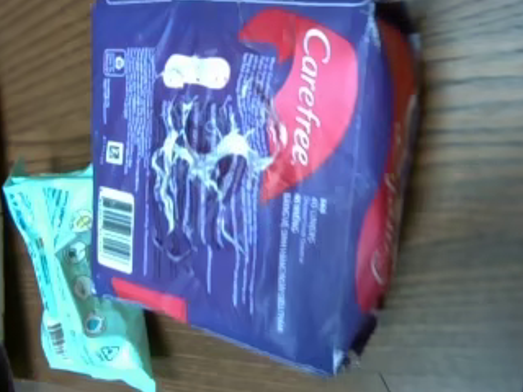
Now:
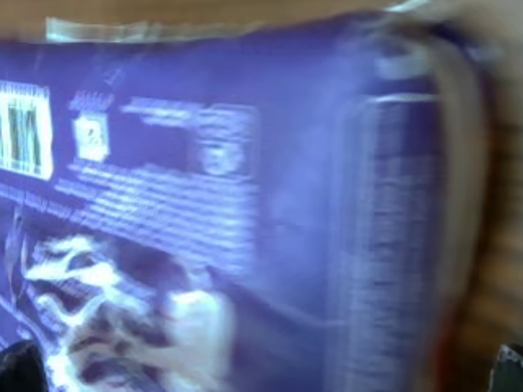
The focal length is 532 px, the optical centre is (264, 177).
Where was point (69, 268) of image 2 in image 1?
[243, 137]
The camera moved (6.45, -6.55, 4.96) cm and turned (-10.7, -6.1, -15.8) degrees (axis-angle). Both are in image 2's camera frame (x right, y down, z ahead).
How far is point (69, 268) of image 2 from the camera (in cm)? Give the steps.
Same point in image 1: (243, 137)
Lens distortion: small
Without the rotation = (243, 137) rotated by (10.7, 6.1, 15.8) degrees = (326, 39)
Parallax in x = 326 - 69 = 257 px
Pixels from centre = 326 - 264 = 62 px
Depth = (focal length * move right - pixels from centre * move ahead) / parallax = (532 * 6.45 - 62 * 4.96) / 257 = (3431.4 - 307.52) / 257 = 3123.88 / 257 = 12.2 cm
